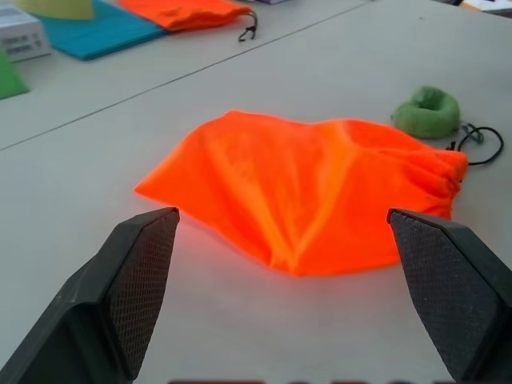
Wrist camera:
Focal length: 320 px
Guess the length of the pouch seen at column 320, row 188. Report lengths in meters. Leave out the unit.
Answer: 0.19
Which is closer: the pom-pom seen at column 426, row 112, the pouch seen at column 320, row 188?
Answer: pouch
